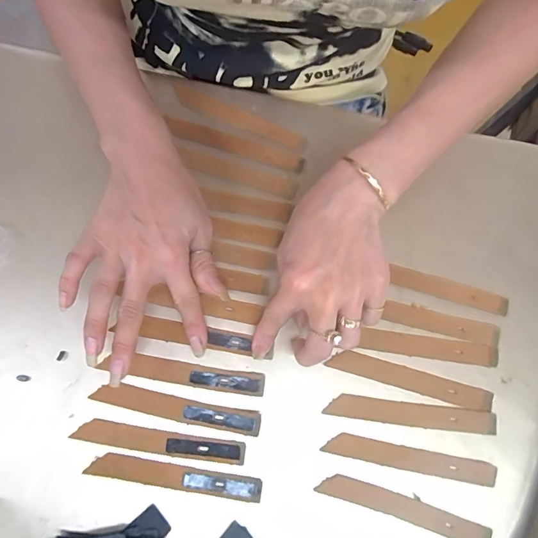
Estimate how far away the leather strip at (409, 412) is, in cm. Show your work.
Edges: (328, 404), (497, 425)
Actual size ≈ 12.9 cm
Apparent size = √((497 - 328)² + (425 - 404)²) = 170 px
Focal length ≈ 410 px
Depth = focal length × actual size / apparent size = 410 × 12.9 / 170 = 31.1 cm
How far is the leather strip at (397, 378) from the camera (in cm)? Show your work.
Edges: (331, 357), (491, 404)
Actual size ≈ 12.9 cm
Apparent size = √((491 - 331)² + (404 - 357)²) = 167 px
Depth = focal length × actual size / apparent size = 410 × 12.9 / 167 = 31.7 cm
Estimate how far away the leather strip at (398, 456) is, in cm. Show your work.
Edges: (327, 442), (495, 476)
Actual size ≈ 12.7 cm
Apparent size = √((495 - 327)² + (476 - 442)²) = 171 px
Depth = focal length × actual size / apparent size = 410 × 12.7 / 171 = 30.5 cm
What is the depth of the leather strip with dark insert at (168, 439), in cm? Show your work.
Edges: (78, 429), (244, 456)
Actual size ≈ 12.4 cm
Apparent size = √((244 - 78)² + (456 - 429)²) = 168 px
Depth = focal length × actual size / apparent size = 410 × 12.4 / 168 = 30.3 cm
